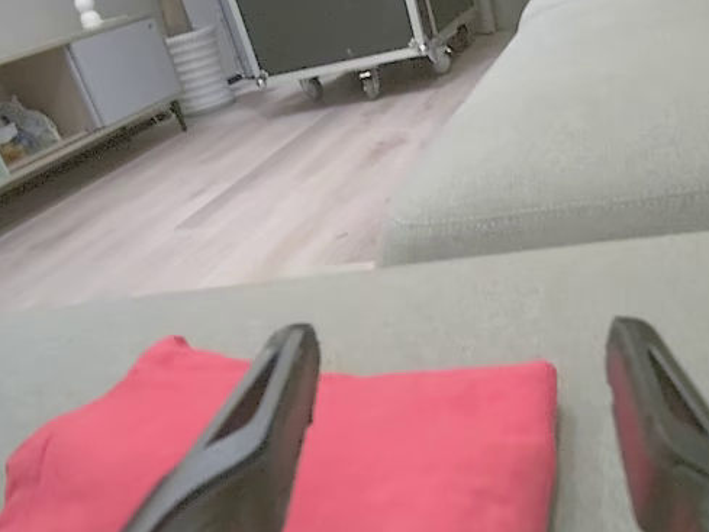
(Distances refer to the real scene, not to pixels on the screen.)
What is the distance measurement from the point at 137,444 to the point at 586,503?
0.548 feet

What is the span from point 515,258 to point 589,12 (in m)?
0.892

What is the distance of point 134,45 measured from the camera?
2.997 m

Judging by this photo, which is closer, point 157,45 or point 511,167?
point 511,167

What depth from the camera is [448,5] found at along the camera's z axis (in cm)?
293.5

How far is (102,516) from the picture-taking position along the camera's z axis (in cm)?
25.4

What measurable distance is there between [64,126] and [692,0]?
7.955ft

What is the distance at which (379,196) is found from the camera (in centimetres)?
177.3

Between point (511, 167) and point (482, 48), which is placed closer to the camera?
point (511, 167)

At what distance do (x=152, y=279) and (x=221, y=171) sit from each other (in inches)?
31.96

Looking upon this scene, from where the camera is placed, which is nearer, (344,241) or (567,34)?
(567,34)

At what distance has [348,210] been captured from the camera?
1.733m

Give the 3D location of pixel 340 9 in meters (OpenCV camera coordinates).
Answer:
(-0.046, -0.941, 2.678)

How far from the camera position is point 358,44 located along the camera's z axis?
2714 mm

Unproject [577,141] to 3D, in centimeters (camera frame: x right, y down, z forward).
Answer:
(20.5, -11.5, 63.8)

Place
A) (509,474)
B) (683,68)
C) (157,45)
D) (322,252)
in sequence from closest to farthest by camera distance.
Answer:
(509,474)
(683,68)
(322,252)
(157,45)

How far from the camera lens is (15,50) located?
104.62 inches

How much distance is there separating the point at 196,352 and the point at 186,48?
3.212 meters

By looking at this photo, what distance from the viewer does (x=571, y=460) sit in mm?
248

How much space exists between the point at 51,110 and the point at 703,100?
2.703 metres

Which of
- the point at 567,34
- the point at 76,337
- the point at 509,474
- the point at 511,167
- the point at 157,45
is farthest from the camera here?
the point at 157,45

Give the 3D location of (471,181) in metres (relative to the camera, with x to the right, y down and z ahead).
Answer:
(0.108, -0.077, 0.649)

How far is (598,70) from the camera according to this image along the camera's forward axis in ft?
2.612
